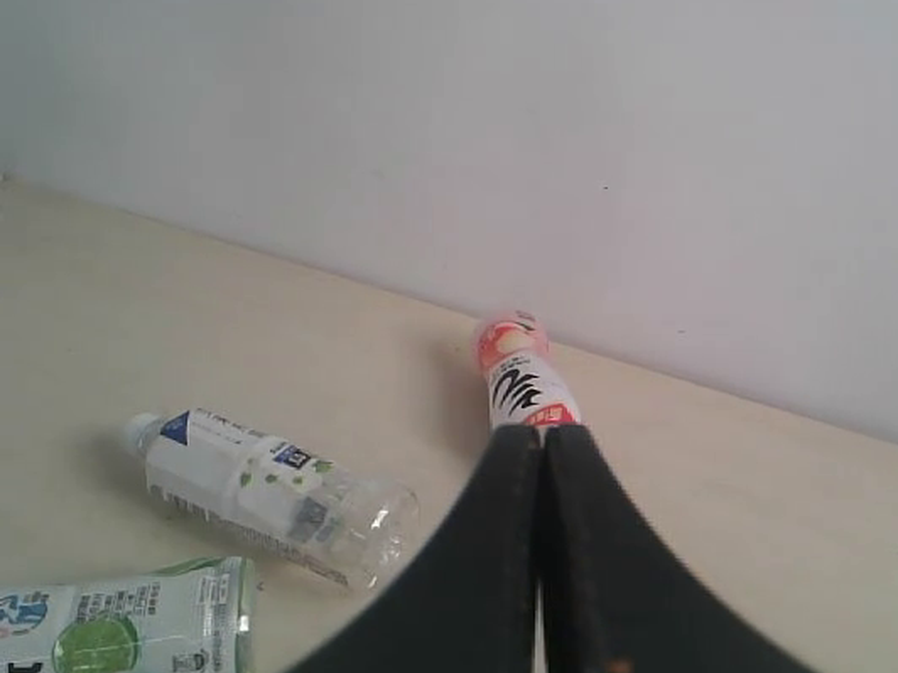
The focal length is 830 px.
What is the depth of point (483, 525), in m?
0.087
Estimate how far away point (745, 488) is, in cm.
62.8
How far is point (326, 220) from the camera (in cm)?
86.0
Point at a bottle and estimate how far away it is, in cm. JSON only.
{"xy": [343, 523], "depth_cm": 47.9}
